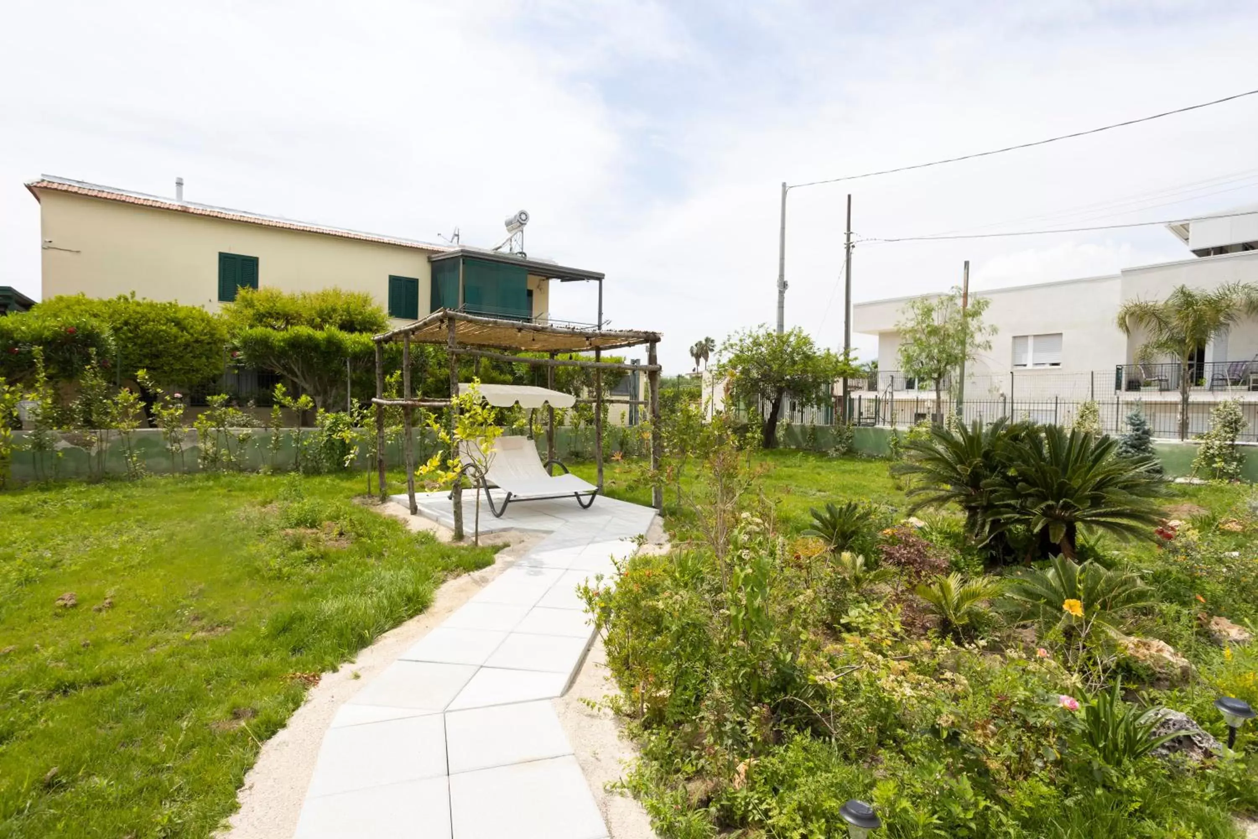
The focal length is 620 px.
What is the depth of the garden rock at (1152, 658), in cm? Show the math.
Opposite edges: (1123, 637), (1190, 676)
True size ~ 43.8 cm
Size in pixels = sqrt((1190 - 1123)**2 + (676 - 637)**2) = 78 px
Distance = focal length * true size / size in pixels = 620 * 43.8 / 78 = 348.2 cm
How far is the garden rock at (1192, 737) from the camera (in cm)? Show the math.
Opposite edges: (1152, 733), (1220, 742)
True size ~ 29.2 cm
Size in pixels = sqrt((1220 - 1152)**2 + (742 - 733)**2) = 69 px
Distance = focal length * true size / size in pixels = 620 * 29.2 / 69 = 262.4 cm
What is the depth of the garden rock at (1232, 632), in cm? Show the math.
Opposite edges: (1209, 621), (1249, 641)
True size ~ 30.4 cm
Size in pixels = sqrt((1249 - 1209)**2 + (641 - 621)**2) = 45 px
Distance = focal length * true size / size in pixels = 620 * 30.4 / 45 = 418.8 cm
